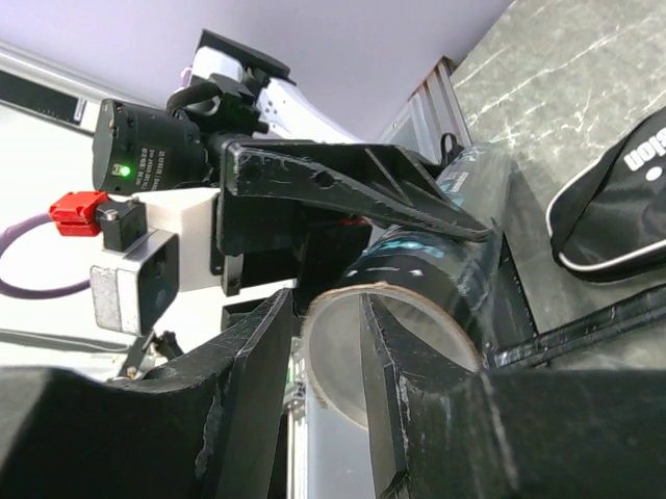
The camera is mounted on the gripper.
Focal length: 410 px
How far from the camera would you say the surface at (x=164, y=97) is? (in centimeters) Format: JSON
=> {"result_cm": 71.1}
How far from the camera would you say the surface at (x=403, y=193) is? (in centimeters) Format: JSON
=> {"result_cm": 20.7}
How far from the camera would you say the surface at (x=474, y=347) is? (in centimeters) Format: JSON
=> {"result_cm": 13.6}
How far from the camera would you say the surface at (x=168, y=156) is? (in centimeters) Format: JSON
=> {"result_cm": 25.0}
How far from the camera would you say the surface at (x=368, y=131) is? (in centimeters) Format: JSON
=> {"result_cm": 78.4}
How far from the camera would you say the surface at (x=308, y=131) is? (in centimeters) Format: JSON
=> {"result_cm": 50.2}
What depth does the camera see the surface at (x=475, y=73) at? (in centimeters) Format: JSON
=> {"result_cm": 58.9}
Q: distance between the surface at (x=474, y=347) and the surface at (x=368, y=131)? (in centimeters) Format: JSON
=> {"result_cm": 69.7}
